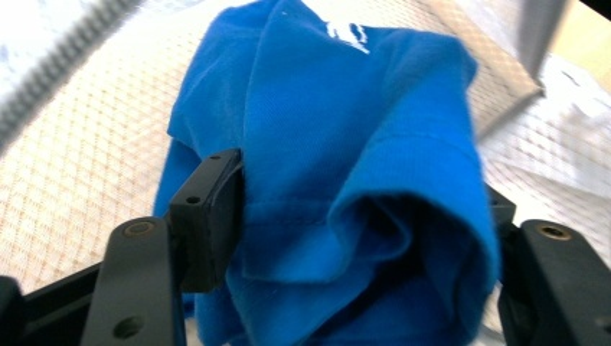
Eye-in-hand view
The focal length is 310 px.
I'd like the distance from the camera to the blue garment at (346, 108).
83 mm or so.
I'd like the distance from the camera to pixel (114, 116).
161 mm or so.
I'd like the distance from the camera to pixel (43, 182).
141 mm or so.
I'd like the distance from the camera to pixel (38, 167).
143 mm or so.
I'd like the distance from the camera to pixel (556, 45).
254 mm or so.
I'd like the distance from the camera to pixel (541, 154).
159 mm or so.
